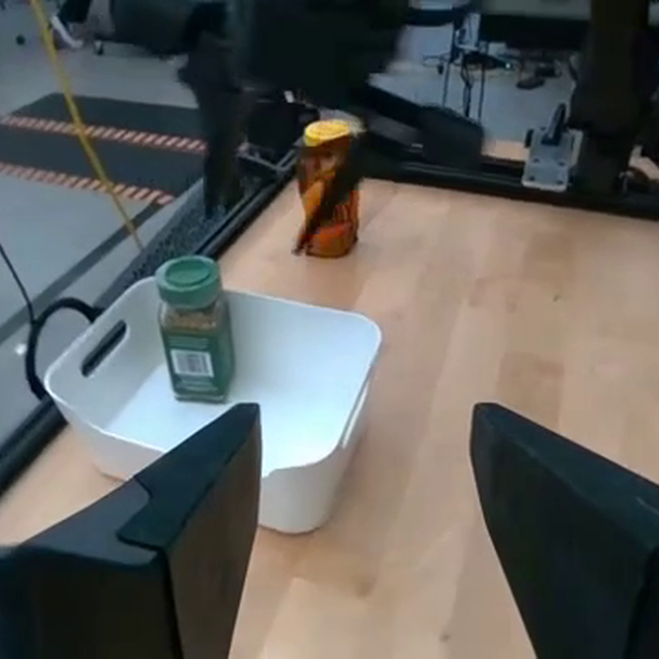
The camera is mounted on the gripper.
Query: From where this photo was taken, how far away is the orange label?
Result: From the lens, the orange label is about 61.4 centimeters away.
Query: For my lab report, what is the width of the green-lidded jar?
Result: The width across the green-lidded jar works out to 4.8 centimeters.
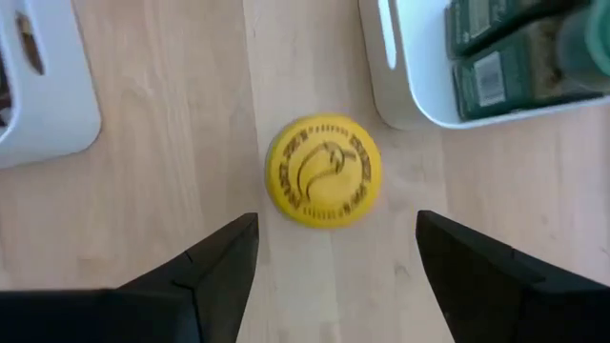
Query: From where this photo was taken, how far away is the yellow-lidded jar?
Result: From the lens, the yellow-lidded jar is about 12.3 centimeters away.
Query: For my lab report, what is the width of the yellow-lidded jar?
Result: The width across the yellow-lidded jar works out to 4.7 centimeters.
